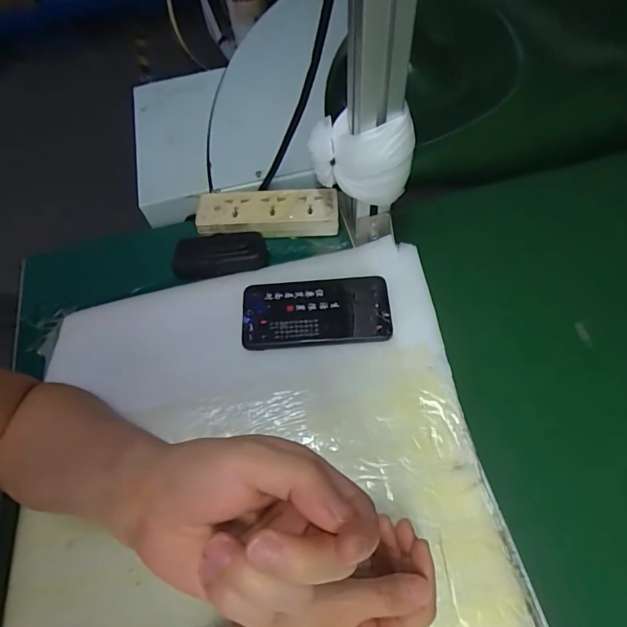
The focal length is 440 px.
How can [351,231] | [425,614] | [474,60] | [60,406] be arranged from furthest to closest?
1. [474,60]
2. [351,231]
3. [60,406]
4. [425,614]

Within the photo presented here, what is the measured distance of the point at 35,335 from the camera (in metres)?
0.504

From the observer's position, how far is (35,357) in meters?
0.491

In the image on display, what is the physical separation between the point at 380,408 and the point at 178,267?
0.282m

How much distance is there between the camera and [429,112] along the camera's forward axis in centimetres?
65.6

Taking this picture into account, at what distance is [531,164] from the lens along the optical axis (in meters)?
0.592

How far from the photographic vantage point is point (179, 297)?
0.508 m

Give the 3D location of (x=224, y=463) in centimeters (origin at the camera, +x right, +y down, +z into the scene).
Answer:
(-4.1, 6.8, 20.2)

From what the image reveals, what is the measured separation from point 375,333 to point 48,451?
29.6 cm

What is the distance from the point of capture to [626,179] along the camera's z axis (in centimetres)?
58.1

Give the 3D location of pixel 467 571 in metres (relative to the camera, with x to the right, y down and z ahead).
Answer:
(0.124, 0.208, 0.357)

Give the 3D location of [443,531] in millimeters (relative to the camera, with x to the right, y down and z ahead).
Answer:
(109, 183, 372)

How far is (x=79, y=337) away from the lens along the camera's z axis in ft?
1.626

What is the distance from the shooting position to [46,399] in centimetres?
35.6

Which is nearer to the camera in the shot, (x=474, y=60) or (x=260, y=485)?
(x=260, y=485)

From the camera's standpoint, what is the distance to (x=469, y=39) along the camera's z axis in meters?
0.718

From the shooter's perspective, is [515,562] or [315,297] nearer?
[515,562]

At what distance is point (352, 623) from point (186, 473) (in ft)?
0.547

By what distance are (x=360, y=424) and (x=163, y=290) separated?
0.268 m

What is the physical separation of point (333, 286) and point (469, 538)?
268mm

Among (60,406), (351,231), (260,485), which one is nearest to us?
(260,485)

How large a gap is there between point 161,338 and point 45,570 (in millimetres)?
234

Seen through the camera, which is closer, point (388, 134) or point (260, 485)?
point (260, 485)
